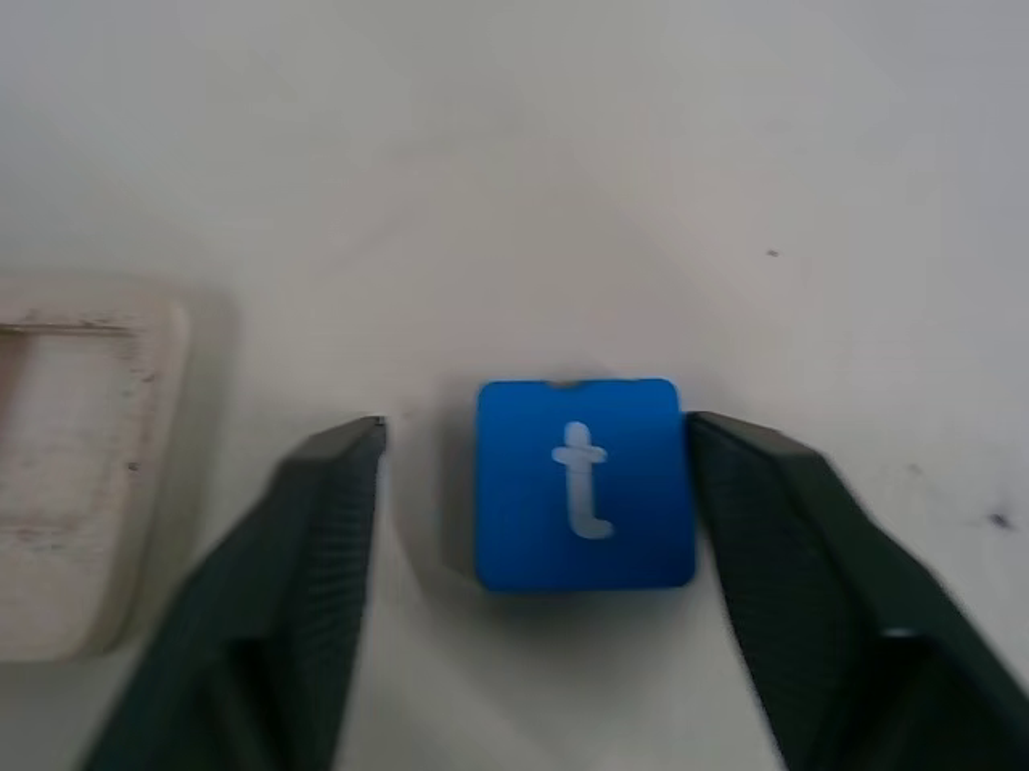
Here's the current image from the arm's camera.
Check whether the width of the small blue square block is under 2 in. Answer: Yes
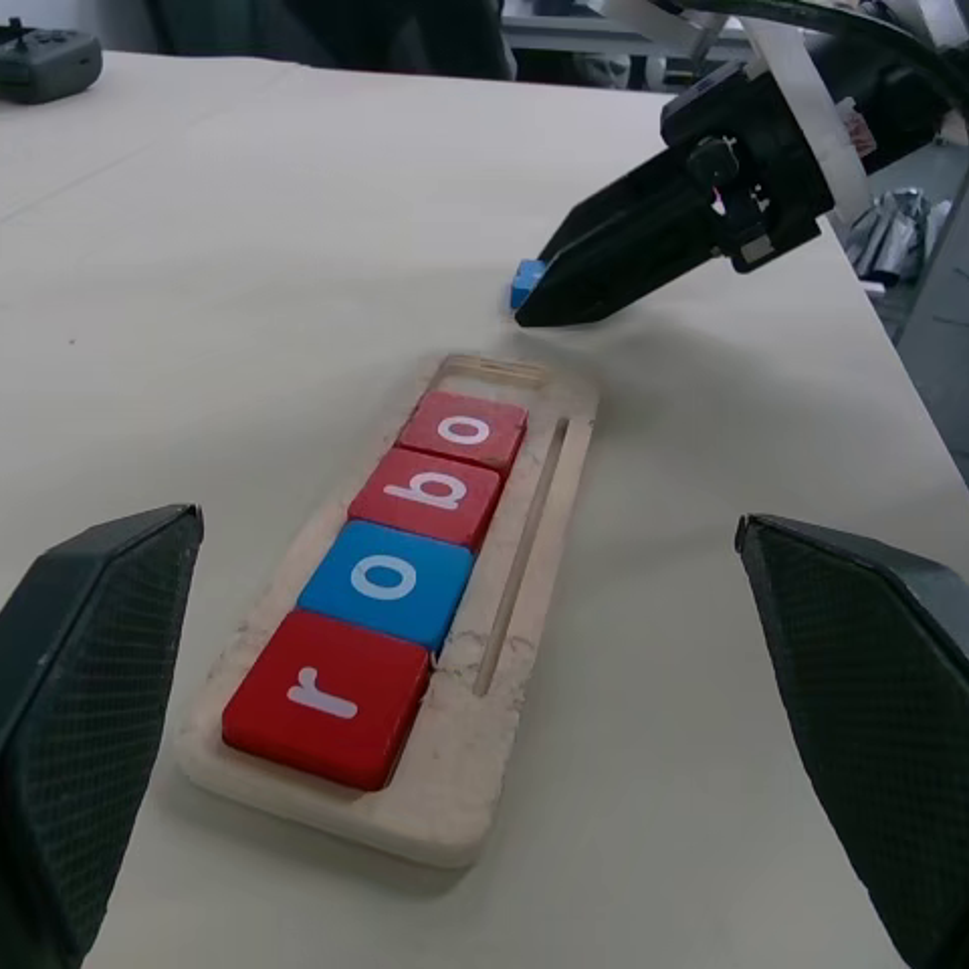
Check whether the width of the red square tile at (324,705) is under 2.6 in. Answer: Yes
